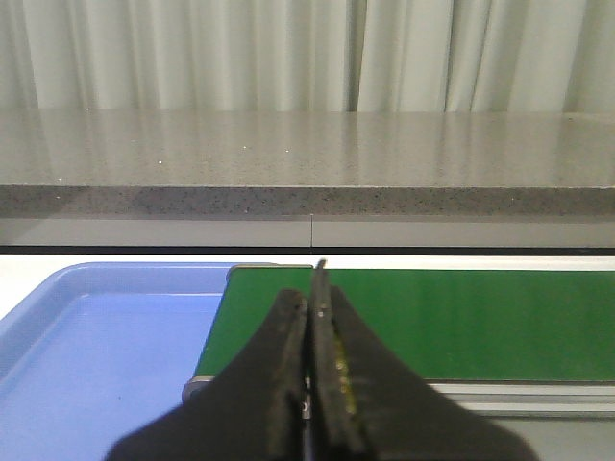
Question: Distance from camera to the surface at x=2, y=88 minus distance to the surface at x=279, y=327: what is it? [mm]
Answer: ~964 mm

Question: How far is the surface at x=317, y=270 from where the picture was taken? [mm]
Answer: ~130 mm

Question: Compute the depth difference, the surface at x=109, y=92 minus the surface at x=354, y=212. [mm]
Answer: ~448 mm

